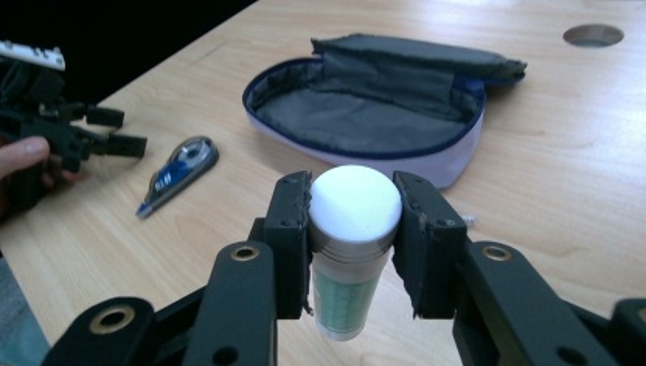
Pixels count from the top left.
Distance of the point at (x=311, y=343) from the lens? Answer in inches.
~8.1 in

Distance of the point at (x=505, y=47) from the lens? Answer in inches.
~14.4 in

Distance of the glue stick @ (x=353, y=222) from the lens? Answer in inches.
~3.4 in

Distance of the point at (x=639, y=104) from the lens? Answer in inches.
~10.6 in

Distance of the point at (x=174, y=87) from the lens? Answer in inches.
~19.1 in

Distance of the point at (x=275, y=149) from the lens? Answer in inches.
~13.3 in

